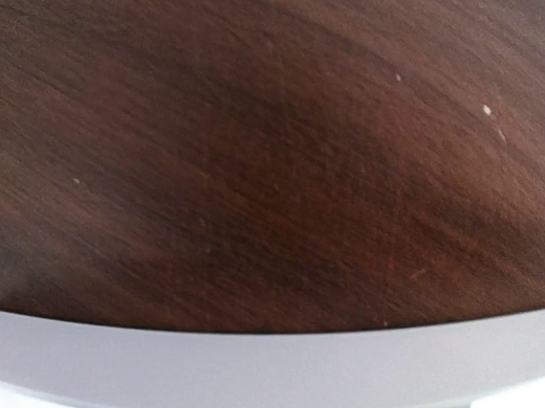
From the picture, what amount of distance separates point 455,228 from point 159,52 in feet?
0.337

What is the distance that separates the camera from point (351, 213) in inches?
3.79

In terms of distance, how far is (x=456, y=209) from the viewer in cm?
9.6

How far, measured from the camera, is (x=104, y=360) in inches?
2.91

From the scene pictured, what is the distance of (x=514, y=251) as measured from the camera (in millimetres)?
97

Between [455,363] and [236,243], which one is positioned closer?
[455,363]

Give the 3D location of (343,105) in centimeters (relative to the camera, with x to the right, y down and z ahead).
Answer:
(2.0, -2.8, 9.5)

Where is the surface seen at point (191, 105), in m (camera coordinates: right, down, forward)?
(-0.023, -0.028, 0.095)

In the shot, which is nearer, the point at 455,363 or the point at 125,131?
the point at 455,363

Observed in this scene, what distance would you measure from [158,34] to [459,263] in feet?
0.378

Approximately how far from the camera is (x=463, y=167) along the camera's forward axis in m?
0.096

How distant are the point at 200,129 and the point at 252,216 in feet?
0.092

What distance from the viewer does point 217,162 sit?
9.5 centimetres

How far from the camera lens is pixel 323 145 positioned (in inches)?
3.76

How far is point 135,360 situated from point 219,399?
25mm

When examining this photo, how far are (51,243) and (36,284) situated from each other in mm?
16

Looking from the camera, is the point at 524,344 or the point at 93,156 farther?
the point at 93,156

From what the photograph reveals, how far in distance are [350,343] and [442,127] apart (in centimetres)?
6.8

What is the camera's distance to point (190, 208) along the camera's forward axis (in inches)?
3.77

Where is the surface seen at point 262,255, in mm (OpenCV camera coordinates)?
(-3, 14, 96)

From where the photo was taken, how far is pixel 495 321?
0.092 metres
